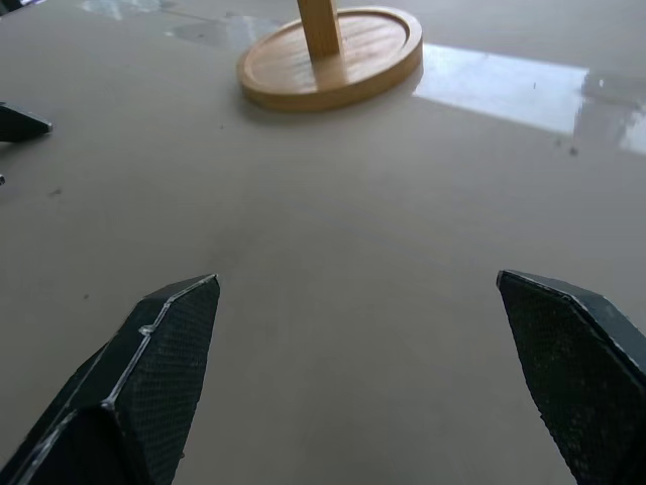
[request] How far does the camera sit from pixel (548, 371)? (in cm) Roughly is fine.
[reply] Around 8 centimetres.
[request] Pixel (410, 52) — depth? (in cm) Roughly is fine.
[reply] It's 26 centimetres away.
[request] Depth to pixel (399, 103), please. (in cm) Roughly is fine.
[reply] Approximately 24 centimetres.
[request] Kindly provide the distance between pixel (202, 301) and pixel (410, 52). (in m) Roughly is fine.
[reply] About 0.23 metres apart.
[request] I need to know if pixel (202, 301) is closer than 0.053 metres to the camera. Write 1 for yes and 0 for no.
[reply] 0
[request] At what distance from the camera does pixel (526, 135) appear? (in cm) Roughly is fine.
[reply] Roughly 19 centimetres from the viewpoint.
